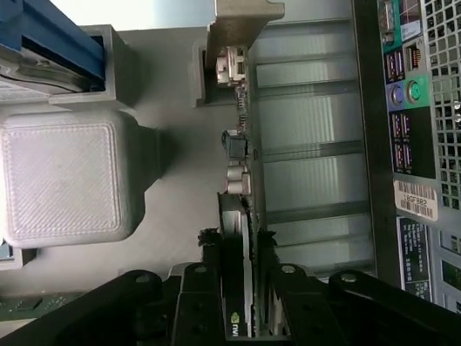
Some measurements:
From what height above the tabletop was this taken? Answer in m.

0.214 m.

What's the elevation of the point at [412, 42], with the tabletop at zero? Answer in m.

0.043 m.

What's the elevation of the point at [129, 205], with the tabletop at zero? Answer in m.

0.139 m.

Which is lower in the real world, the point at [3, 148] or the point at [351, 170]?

The point at [351, 170].

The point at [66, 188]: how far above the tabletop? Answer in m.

0.141 m.

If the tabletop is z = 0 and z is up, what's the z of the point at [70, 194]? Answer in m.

0.141 m.

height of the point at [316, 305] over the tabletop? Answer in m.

0.132 m.

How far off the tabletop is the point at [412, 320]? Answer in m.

0.135 m.

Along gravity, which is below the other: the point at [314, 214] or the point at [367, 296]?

The point at [314, 214].

